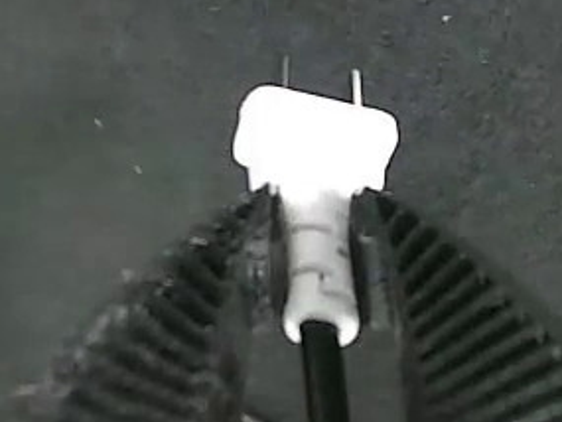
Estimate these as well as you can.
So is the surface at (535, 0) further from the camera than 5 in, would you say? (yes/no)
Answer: Yes.
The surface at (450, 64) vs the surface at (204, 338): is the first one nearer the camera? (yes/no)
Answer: No.
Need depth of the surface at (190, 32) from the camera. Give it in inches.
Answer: About 7.9 in.
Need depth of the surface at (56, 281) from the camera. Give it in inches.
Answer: About 9.2 in.
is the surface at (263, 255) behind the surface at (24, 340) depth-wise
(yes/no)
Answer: No.
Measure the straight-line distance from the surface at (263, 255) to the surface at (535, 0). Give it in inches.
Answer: About 4.7 in.
